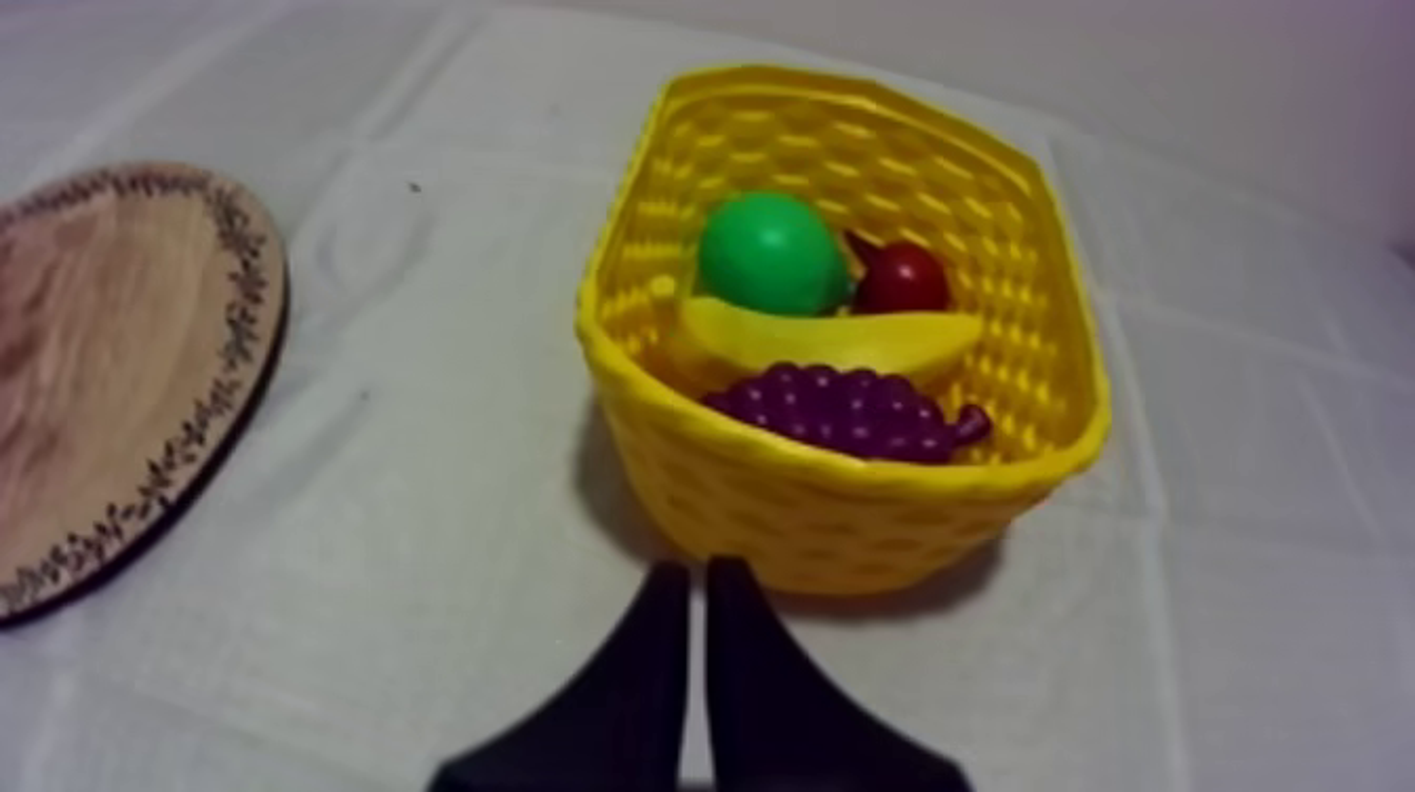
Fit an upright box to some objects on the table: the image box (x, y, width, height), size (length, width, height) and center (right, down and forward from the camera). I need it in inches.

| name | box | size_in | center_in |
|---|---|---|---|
| yellow basket | [577, 65, 533, 529] | [8.7, 7.2, 4.1] | [2.0, -1.2, 13.1] |

